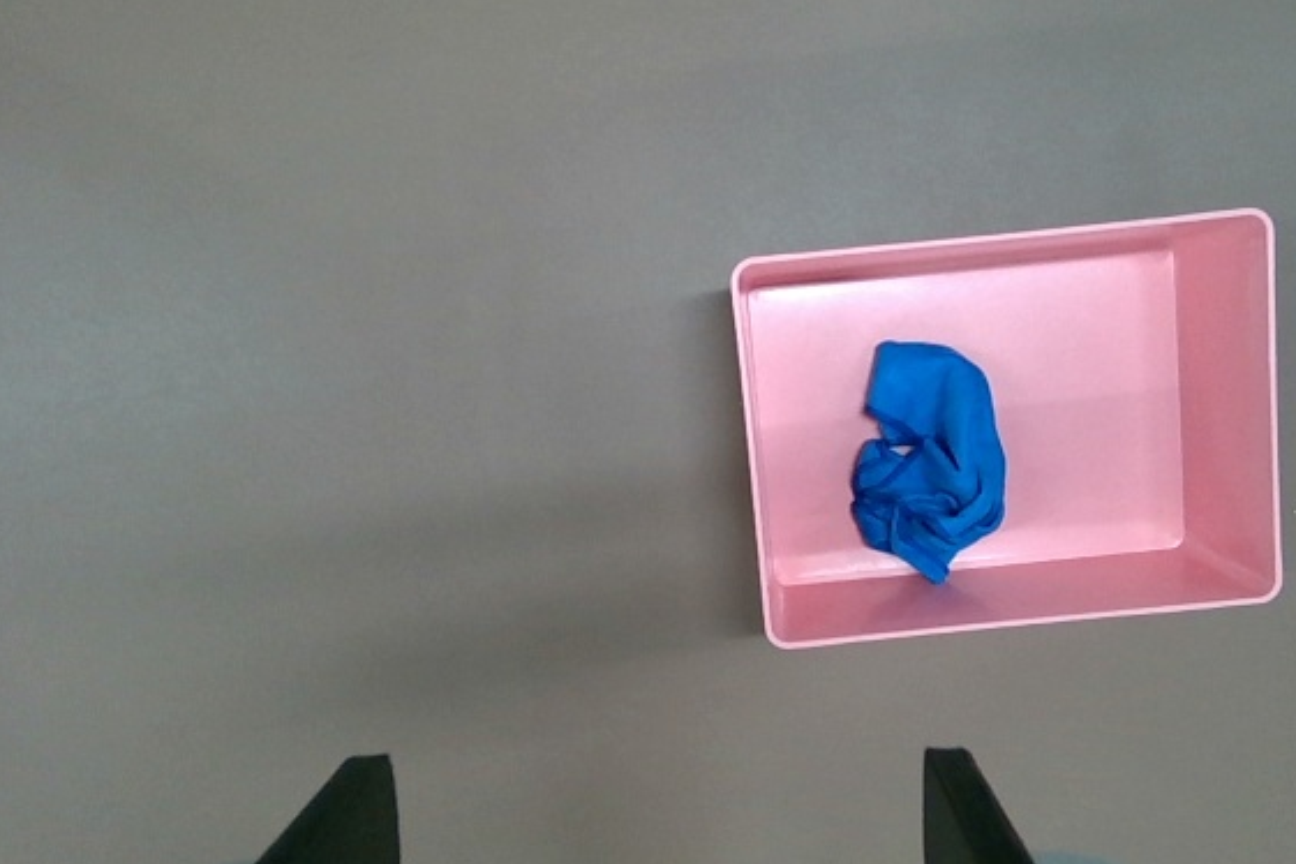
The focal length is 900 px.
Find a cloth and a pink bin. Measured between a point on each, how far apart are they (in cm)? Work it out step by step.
Cloth: pixel (932, 474), depth ≈ 62.2 cm
Pink bin: pixel (1121, 336), depth ≈ 62.6 cm
Offset in the image plane ≈ 16.6 cm
Depth offset = 62.6 - 62.2 = 0.4 cm
Total distance = √(offset in the image plane² + depth offset²) = √(16.6² + 0.4²) = 16.6 cm
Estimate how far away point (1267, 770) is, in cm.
66.6
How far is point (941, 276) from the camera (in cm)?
62.2
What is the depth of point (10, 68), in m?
0.615
